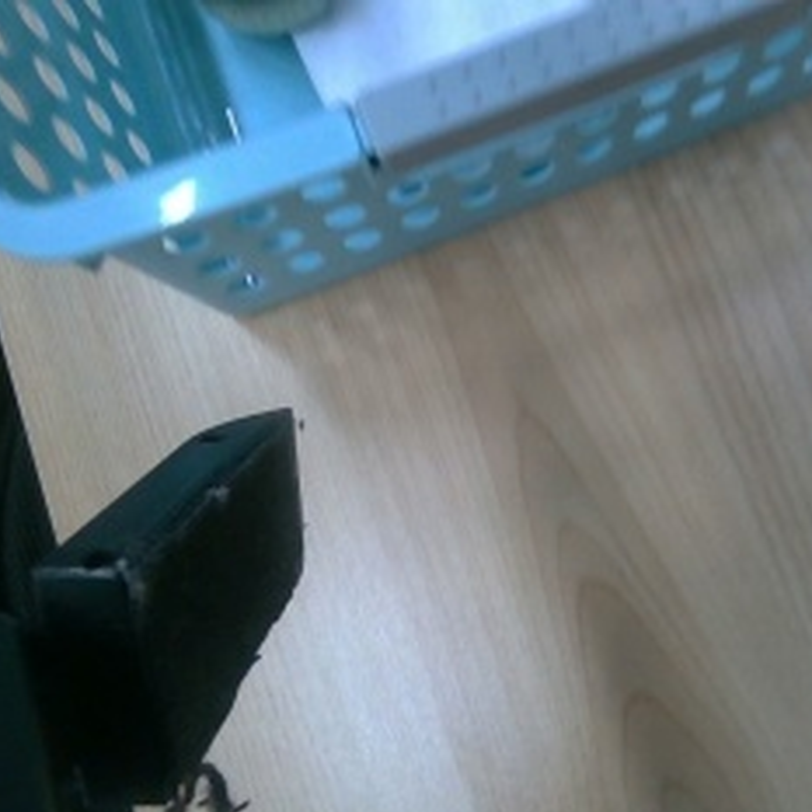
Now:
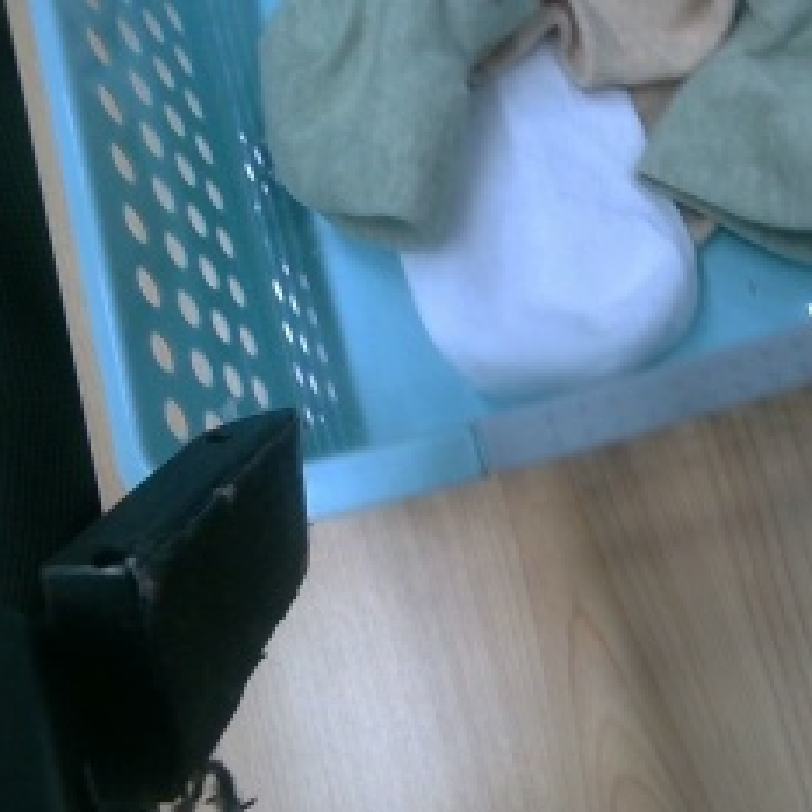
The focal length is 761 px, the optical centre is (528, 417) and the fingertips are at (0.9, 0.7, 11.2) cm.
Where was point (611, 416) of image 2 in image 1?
[502, 77]
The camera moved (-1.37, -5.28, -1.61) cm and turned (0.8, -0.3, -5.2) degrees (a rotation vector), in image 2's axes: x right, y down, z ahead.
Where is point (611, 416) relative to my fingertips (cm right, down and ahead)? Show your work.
In image 1: (502, 77)
Lens distortion: small
Without the rotation = (502, 77) rotated by (-0.8, 0.3, 5.2) degrees = (536, 89)
Disparity in y = 89 − 416 = -327 px
Pixels from centre = 89 − 417 = -328 px
Depth = (focal length × move down − pixels from centre × move ahead) ÷ disparity = (761 × (-5.28) − (-328) × (-1.61)) ÷ (-327) = (-4018.08 − 528.08) ÷ (-327) = -4546.16 ÷ (-327) = 13.9 cm
Right of the camera = (x − centre x) × depth ÷ focal length = (611 − 528) × 13.9 ÷ 761 = 1.5 cm
Down from the camera = (y − centre y) × depth ÷ focal length = (416 − 417) × 13.9 ÷ 761 = 0.0 cm
From the fingertips = (right, down, depth) − fingertips = (1.5, 0.0, 13.9) − (0.9, 0.7, 11.2) = (0.6, -0.7, 2.7) cm
Would the fingertips close on that exact spot? no
